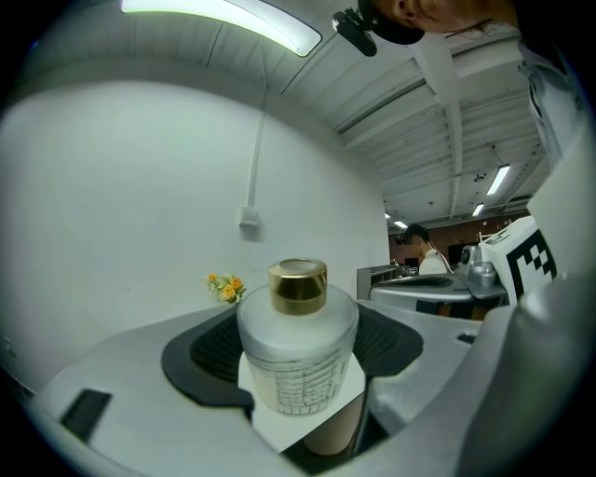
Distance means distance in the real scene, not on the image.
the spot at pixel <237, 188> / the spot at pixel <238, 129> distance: 0.41 m.
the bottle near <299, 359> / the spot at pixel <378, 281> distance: 1.51 m.
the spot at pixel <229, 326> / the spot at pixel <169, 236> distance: 0.66 m.
